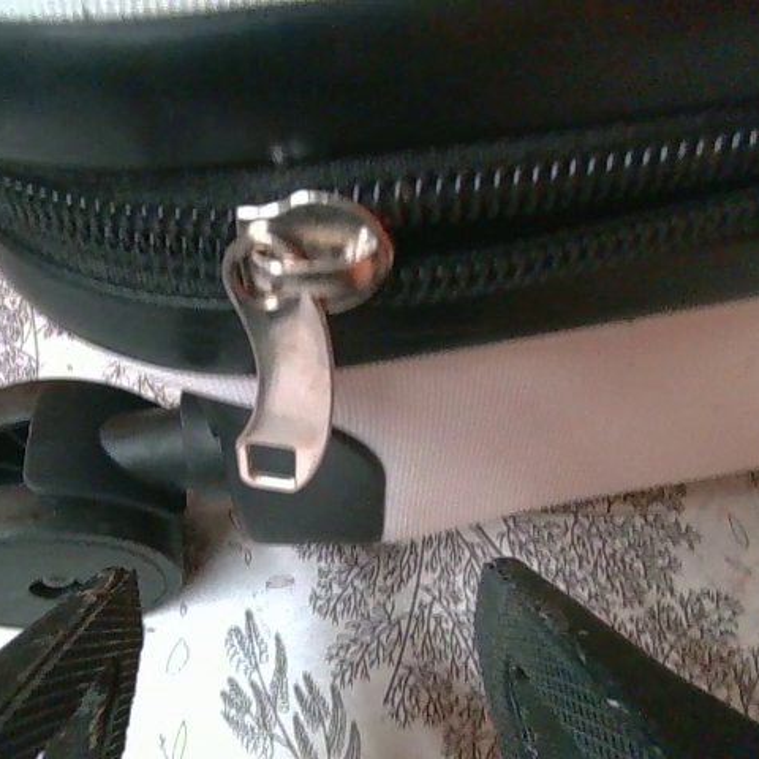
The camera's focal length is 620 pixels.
Taking horizontal pixel position as a number rising toward the right, does the pale shell at pixel (579, 411) score higher than the black wheel at pixel (41, 554)?
yes
Relative to the black wheel at pixel (41, 554), is a rightward gripper move in the camera view a move away from or toward it?
away from
Would you be wrong to say the pale shell at pixel (579, 411) is in neither the centre nor the right of the picture?
yes
